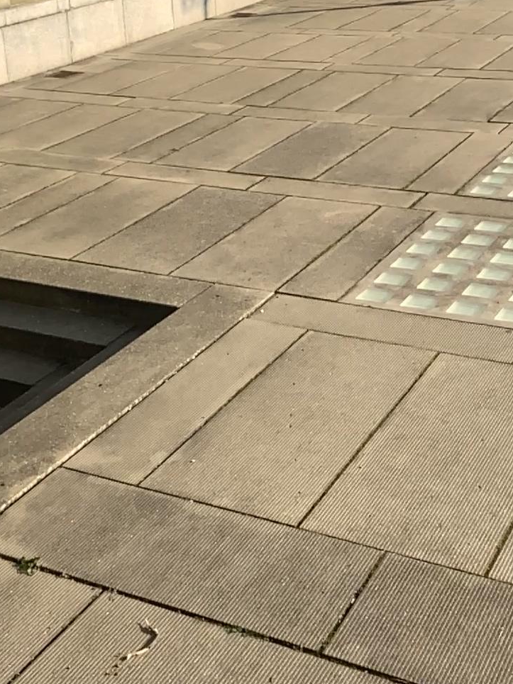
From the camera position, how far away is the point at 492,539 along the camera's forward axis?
13.9ft

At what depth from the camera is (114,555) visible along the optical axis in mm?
4309

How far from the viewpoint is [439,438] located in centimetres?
486

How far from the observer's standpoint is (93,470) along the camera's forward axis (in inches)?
193

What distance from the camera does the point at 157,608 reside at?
13.2 feet

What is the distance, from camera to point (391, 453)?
15.7ft

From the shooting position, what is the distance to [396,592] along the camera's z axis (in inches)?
158
